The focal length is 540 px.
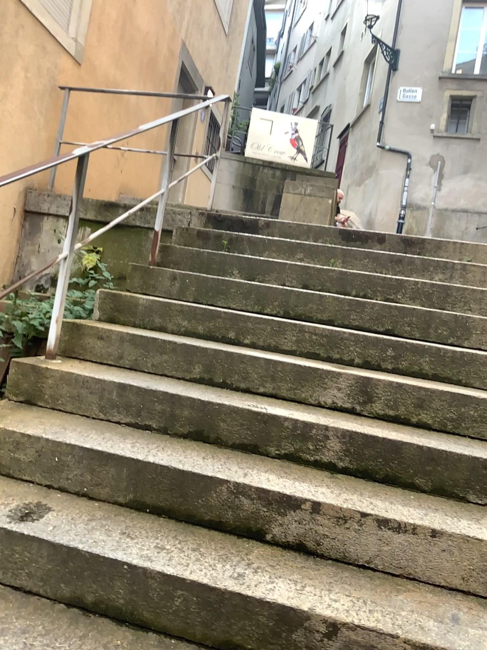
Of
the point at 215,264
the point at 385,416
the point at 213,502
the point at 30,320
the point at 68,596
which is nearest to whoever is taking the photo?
the point at 68,596

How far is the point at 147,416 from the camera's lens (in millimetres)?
2062

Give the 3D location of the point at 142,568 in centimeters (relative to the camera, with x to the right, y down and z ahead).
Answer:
(-26, 65, 141)

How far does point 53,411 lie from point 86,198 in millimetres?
3183

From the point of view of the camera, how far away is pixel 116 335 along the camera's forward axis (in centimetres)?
247

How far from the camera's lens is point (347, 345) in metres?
2.56

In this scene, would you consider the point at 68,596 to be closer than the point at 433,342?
Yes

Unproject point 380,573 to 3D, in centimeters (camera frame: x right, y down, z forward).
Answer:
(40, 74, 157)

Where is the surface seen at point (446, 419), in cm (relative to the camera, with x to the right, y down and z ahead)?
(79, 39, 211)

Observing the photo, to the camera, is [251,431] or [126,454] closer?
[126,454]

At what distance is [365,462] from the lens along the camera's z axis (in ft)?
6.28

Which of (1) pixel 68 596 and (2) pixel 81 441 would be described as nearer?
(1) pixel 68 596

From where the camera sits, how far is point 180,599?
1385 millimetres

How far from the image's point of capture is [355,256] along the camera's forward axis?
3457mm

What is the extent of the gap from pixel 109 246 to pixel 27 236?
0.95 metres

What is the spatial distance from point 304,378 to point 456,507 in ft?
2.60

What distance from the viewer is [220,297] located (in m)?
2.97

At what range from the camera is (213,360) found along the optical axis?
238 centimetres

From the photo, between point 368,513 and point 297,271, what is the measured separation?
1856 millimetres

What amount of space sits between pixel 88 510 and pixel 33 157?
11.2 feet

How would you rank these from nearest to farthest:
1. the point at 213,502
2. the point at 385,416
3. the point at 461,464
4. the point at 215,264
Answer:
the point at 213,502, the point at 461,464, the point at 385,416, the point at 215,264

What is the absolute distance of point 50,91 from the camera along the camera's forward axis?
14.5ft

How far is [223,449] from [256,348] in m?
0.72
